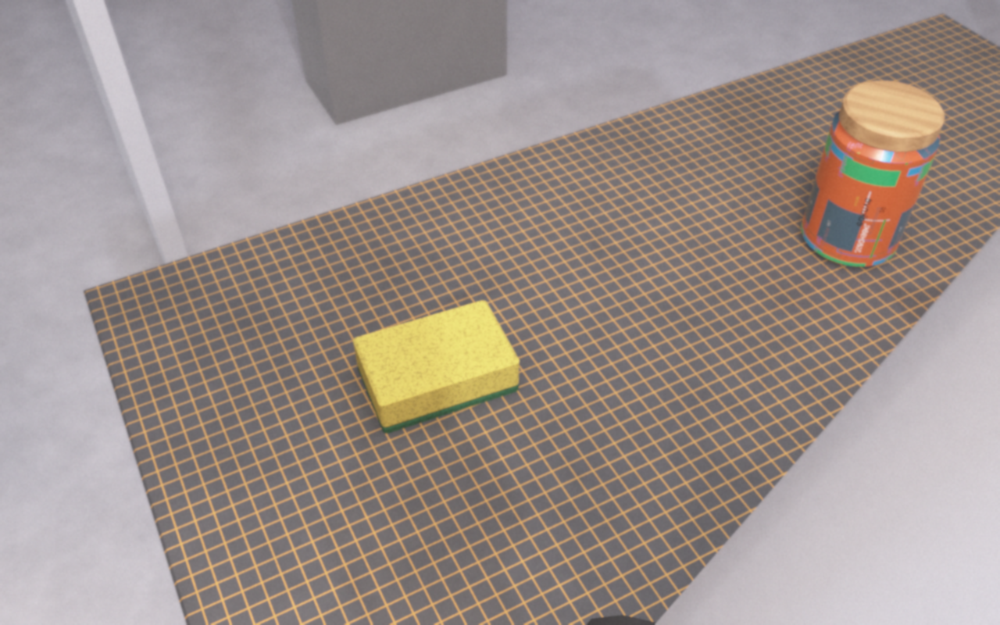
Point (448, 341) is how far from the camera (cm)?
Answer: 60.5 centimeters from the camera.
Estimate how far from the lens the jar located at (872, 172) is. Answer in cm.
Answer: Its depth is about 62.9 centimeters.
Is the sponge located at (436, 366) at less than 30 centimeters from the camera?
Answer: no
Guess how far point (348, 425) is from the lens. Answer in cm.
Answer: It's 59.8 centimeters away.
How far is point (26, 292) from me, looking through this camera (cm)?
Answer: Somewhere near 168.6 centimeters.
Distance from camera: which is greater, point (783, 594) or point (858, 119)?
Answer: The farther one is point (858, 119).
